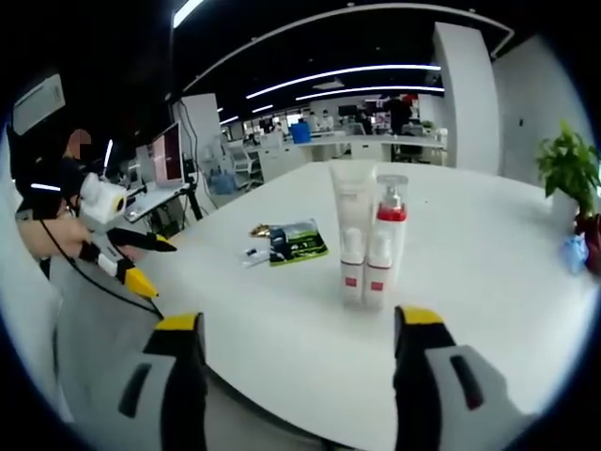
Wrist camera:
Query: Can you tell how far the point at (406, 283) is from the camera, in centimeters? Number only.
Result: 26.7
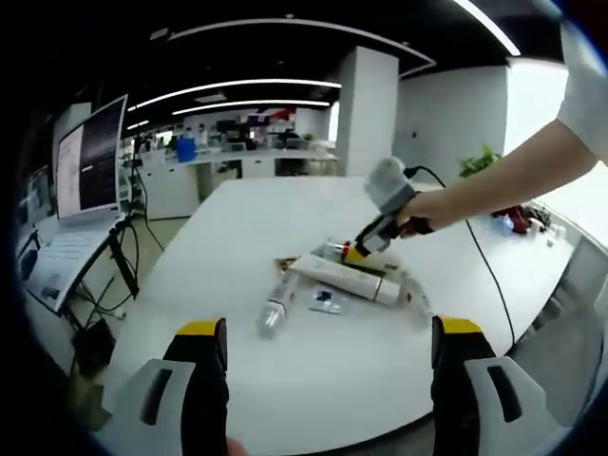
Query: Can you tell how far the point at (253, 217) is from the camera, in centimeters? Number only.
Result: 58.8
